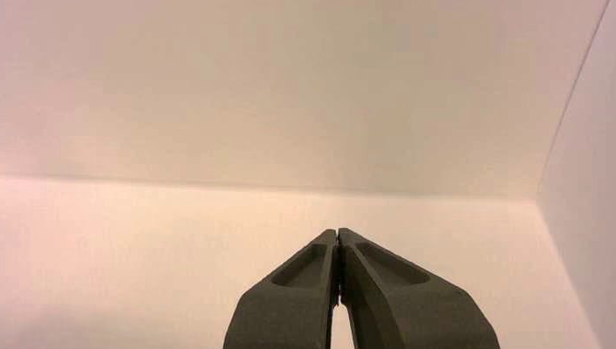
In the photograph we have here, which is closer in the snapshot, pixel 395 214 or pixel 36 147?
pixel 395 214

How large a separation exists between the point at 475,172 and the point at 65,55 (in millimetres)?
655

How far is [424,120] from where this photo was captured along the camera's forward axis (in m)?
0.538

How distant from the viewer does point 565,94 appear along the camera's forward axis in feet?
1.599

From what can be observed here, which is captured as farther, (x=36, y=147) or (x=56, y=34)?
(x=36, y=147)

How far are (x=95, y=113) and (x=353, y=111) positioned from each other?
0.432 metres

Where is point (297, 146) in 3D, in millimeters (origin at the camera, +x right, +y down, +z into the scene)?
(-17, -45, 599)

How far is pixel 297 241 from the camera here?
0.569 m

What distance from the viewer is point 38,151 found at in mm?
705

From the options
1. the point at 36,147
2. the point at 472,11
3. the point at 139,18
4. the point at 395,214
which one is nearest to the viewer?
the point at 472,11

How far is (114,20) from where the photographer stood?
524mm

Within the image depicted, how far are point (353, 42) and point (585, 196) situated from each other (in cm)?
36.6

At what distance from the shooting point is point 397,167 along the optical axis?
59.0 cm

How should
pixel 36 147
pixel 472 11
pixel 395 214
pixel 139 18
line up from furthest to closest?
pixel 36 147 → pixel 395 214 → pixel 139 18 → pixel 472 11

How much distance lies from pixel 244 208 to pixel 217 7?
0.314 m

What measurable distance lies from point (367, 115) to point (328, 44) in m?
0.117

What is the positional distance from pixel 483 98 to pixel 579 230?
0.218 metres

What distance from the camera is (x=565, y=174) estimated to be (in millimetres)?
514

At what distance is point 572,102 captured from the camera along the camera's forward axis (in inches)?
19.55

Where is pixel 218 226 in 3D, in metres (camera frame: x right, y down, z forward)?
(-0.145, 0.085, 0.607)

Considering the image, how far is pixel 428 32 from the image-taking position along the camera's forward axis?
467mm

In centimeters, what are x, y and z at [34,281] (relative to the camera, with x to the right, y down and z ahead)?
(-39.8, 15.6, 54.4)
